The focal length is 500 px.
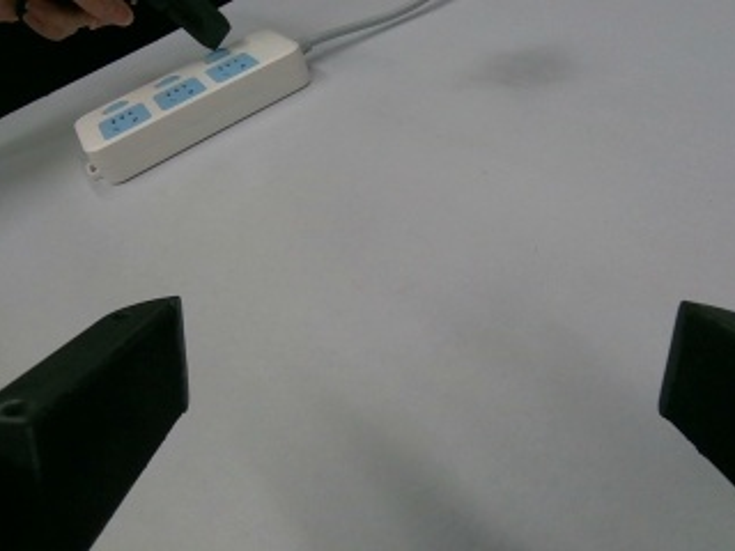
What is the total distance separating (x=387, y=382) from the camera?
0.191m

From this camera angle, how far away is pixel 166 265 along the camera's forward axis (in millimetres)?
273

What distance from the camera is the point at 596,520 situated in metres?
0.144

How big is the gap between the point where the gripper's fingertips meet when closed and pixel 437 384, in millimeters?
83

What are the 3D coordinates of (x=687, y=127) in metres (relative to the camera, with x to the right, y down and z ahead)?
(0.156, -0.072, 0.240)

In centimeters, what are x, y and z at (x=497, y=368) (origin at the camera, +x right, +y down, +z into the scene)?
(4.8, 3.4, 18.3)

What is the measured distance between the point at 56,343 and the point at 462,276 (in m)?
0.206

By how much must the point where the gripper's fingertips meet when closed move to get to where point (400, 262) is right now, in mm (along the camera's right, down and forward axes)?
(6, -12, 117)

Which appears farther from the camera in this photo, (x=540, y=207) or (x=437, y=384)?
(x=540, y=207)

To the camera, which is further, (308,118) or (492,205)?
(308,118)

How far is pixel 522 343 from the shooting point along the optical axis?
18.7 centimetres

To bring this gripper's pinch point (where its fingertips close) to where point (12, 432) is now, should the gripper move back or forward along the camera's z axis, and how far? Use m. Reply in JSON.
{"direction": "back", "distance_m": 0.055}

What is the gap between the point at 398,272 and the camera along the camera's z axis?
226 millimetres

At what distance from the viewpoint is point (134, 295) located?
0.264 metres

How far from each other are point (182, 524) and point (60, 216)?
0.825 ft

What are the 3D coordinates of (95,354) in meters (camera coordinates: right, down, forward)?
(-0.040, 0.012, 0.073)

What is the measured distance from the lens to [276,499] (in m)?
0.174

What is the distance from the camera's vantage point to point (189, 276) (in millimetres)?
263

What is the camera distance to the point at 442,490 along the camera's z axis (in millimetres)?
161

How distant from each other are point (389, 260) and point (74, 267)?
193mm

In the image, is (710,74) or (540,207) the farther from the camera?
(710,74)

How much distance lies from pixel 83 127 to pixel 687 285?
0.377 metres

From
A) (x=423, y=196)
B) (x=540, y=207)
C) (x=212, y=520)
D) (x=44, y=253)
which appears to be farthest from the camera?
(x=44, y=253)

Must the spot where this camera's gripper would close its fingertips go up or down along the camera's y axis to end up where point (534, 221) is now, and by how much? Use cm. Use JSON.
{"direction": "up", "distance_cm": 3.1}

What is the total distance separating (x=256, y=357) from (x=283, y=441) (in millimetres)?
43

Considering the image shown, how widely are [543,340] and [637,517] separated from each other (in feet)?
0.211

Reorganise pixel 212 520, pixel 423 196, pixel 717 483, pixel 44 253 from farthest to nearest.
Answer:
1. pixel 44 253
2. pixel 423 196
3. pixel 212 520
4. pixel 717 483
